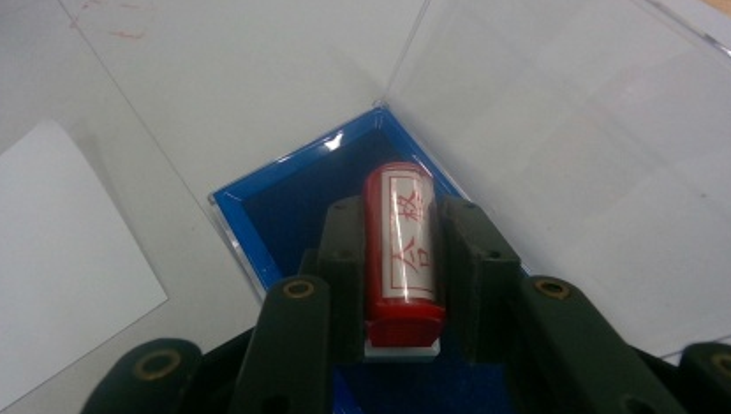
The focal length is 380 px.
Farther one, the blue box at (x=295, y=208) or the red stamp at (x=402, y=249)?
the blue box

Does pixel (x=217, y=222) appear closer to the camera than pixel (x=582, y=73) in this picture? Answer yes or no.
yes

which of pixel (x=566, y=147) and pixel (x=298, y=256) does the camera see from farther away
pixel (x=566, y=147)

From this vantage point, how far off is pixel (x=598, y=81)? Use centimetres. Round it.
20 cm

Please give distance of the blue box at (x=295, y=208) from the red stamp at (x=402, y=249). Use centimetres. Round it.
7 cm

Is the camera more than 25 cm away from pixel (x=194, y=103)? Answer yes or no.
no

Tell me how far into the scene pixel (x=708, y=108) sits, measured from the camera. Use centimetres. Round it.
19 cm

